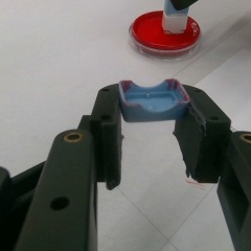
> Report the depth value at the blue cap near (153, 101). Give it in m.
Somewhere near 0.11 meters.
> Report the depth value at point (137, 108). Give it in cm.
Maybe 10 centimeters.
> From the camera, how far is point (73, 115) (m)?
About 0.20 meters.
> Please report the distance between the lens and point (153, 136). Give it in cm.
It's roughly 18 centimeters from the lens.
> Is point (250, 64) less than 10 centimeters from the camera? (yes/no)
no
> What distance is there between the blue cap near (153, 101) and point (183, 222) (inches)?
The distance is about 3 inches.
